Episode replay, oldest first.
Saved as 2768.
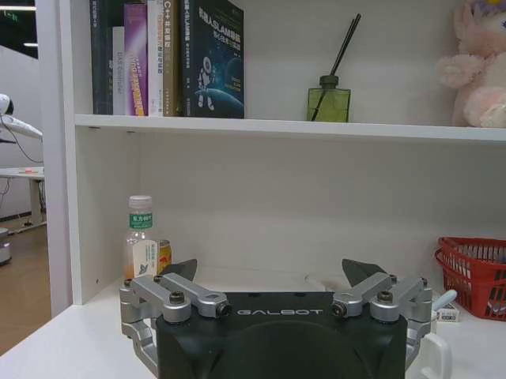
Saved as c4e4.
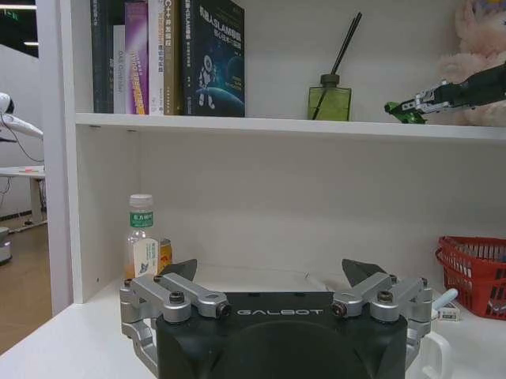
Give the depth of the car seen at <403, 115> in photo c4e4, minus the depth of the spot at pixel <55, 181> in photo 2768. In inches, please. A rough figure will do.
-10 inches
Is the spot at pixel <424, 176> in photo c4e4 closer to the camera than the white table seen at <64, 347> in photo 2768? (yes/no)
no
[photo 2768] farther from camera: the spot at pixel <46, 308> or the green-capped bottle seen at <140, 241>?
the spot at pixel <46, 308>
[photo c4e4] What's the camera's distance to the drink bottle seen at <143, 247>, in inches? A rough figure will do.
22 inches
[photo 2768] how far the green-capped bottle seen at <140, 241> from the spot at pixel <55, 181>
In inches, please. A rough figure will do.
16 inches
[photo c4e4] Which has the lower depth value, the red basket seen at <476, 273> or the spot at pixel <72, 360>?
the spot at pixel <72, 360>
